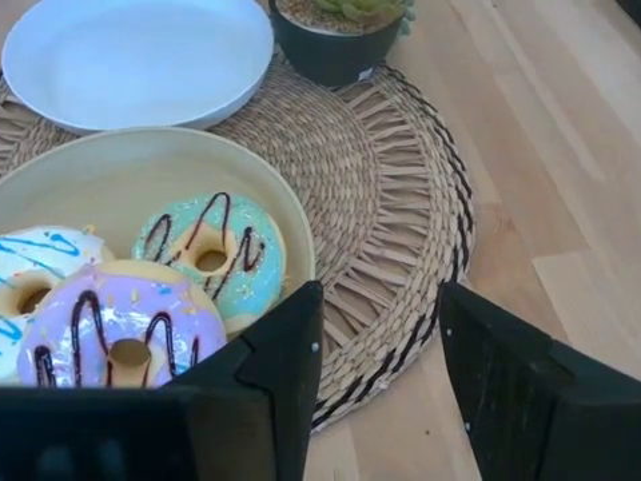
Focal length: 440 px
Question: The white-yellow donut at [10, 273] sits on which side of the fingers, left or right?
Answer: left

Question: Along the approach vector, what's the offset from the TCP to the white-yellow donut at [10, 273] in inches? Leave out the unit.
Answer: 4

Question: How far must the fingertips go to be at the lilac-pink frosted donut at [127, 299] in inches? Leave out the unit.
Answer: 5

